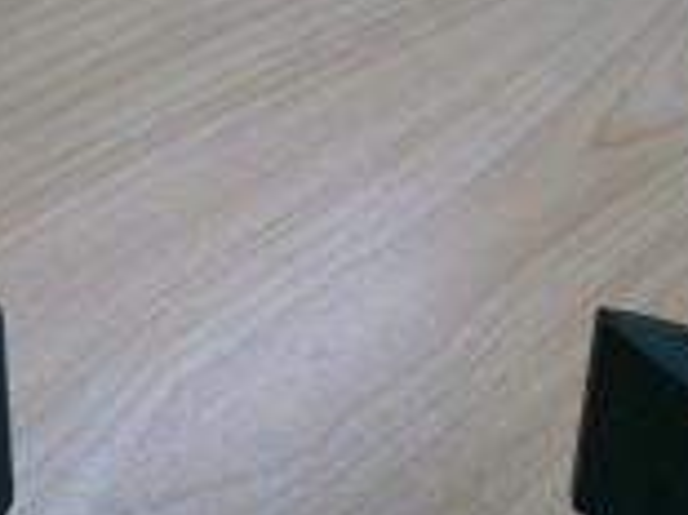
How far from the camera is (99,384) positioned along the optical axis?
0.486ft

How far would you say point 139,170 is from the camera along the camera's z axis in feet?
0.595

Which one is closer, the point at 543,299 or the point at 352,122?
the point at 543,299

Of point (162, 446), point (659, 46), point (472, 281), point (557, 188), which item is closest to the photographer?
point (162, 446)

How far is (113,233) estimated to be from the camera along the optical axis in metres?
0.169

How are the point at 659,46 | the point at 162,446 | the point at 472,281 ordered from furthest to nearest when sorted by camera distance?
1. the point at 659,46
2. the point at 472,281
3. the point at 162,446

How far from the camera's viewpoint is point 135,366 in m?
0.152

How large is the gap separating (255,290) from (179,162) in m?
0.034

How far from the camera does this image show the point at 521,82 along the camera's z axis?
22.0cm

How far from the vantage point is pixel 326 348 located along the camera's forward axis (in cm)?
16.1

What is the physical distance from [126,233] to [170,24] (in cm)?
6.4

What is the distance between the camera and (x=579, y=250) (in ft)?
0.616

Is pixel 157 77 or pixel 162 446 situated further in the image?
pixel 157 77

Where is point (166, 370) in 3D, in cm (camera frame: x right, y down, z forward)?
(-2.9, 1.8, 15.2)

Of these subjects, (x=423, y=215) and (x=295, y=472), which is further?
(x=423, y=215)

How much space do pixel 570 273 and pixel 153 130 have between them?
0.274 feet

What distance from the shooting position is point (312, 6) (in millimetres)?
228

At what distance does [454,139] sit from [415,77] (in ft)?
0.066

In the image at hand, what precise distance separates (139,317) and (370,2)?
0.109 m

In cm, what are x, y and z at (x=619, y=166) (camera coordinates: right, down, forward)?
(5.5, -1.8, 20.6)

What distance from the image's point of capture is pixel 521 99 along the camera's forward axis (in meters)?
0.216

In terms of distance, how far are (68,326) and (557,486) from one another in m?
0.081

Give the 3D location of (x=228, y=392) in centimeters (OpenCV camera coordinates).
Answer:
(-1.9, 2.2, 15.2)
